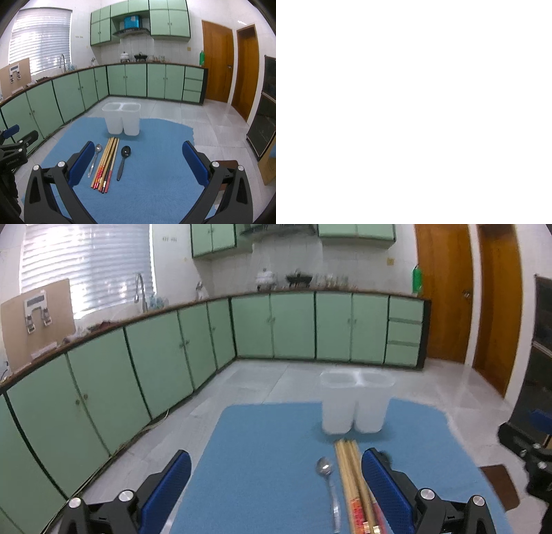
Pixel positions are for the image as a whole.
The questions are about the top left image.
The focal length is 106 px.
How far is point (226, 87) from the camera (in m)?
1.94
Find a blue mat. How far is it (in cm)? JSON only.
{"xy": [152, 172], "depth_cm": 28.8}
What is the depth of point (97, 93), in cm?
203.9
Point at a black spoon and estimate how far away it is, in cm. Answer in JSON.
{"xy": [125, 151], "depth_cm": 35.9}
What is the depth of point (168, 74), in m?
1.85
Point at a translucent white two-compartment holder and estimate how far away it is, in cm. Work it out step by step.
Pixel: (122, 120)
Edges: (104, 118), (140, 119)
Size in pixels = sqrt((140 - 104)**2 + (119 - 118)**2) = 36 px
Physical size ~ 14.6 cm
Depth = focal length * physical size / size in pixels = 106 * 14.6 / 36 = 43.0 cm
